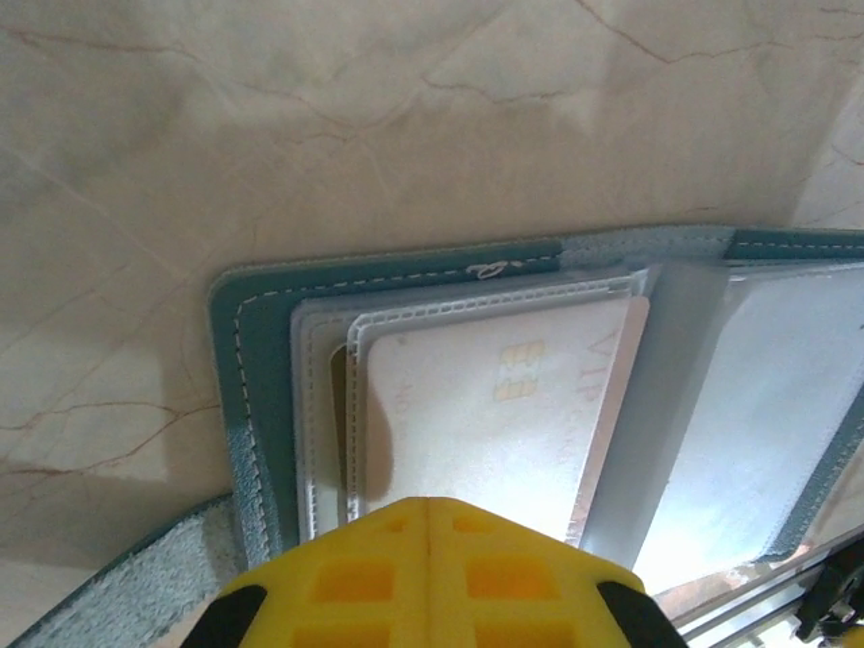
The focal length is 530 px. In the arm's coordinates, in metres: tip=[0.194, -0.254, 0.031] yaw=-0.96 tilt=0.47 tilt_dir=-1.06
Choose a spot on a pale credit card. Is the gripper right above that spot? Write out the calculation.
Pale credit card: at (490, 412)
Where the gripper would land: (392, 469)
Offset right in the image ≈ 0.013 m
Offset up in the image ≈ 0.017 m
Image right, in the arm's axes = (cos(yaw), sin(yaw)) = (cos(-0.96), sin(-0.96)) = (0.574, -0.819)
Image up, in the arm's axes = (-sin(yaw), cos(yaw)) = (0.819, 0.574)
Move = offset right × image right + offset up × image up = 0.013 × (0.574, -0.819) + 0.017 × (0.819, 0.574) = (0.021, -0.001) m
Target = tip + move = (0.194, -0.254) + (0.021, -0.001) = (0.215, -0.255) m
Distance to move = √(0.021² + (-0.001)²) = 0.021 m
Lined up (within 0.02 m)? 0.021 ≥ 0.02, so no
